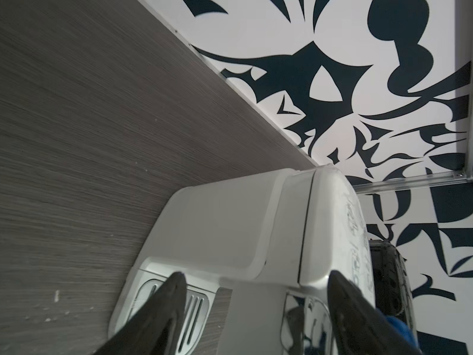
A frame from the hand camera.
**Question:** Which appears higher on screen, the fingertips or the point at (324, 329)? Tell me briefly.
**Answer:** The fingertips are higher in the image.

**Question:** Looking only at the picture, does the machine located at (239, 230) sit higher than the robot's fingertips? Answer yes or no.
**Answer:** Yes.

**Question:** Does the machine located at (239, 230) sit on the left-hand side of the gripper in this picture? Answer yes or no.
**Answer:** yes

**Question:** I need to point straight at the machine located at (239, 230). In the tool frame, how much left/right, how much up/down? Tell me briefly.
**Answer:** Move 1.1 centimetres to the left and 2.8 centimetres down.

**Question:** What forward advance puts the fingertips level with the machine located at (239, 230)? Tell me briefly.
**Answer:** Close to 6.5 centimetres.

